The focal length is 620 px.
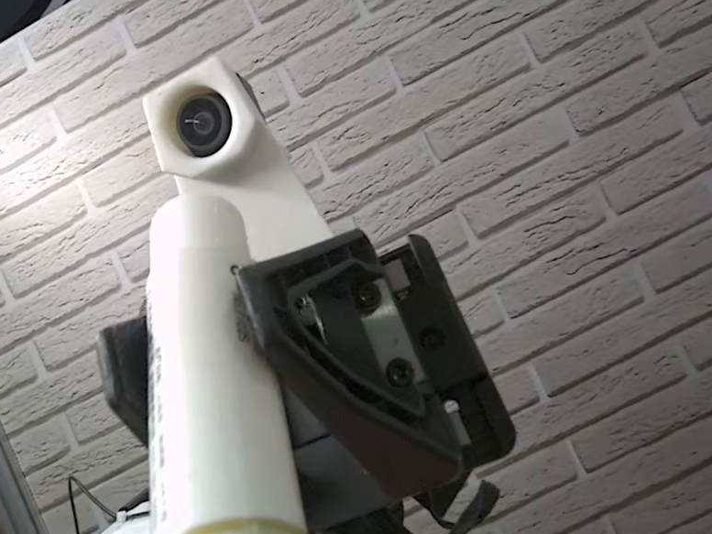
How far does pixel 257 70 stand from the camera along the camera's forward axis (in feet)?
2.44

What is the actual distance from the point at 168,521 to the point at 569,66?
31.22 inches

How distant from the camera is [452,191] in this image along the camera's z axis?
2.555 ft

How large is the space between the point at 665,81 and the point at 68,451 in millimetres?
841

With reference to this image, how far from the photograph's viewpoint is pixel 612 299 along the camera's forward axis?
80.6cm

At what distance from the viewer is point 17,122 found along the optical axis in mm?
712

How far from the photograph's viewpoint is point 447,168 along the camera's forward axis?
0.78 metres

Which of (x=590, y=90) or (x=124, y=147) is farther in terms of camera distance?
(x=590, y=90)

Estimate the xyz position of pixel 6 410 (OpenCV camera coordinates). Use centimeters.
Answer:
(-44.6, 17.1, 72.9)

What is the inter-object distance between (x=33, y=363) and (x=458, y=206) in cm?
56.0

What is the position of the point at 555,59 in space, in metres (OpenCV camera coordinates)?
(0.231, -0.236, 0.788)

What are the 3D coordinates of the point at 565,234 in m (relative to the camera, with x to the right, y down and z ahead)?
(0.240, -0.041, 0.797)

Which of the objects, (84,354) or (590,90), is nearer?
(84,354)

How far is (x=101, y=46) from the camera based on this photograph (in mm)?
720

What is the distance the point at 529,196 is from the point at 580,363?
19.4 cm

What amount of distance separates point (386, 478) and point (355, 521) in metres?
0.06

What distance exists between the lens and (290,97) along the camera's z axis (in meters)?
0.75

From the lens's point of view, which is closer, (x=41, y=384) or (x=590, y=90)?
(x=41, y=384)

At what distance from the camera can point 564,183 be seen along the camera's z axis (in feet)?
2.61

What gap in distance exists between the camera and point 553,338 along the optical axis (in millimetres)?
799

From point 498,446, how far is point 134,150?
64.2cm
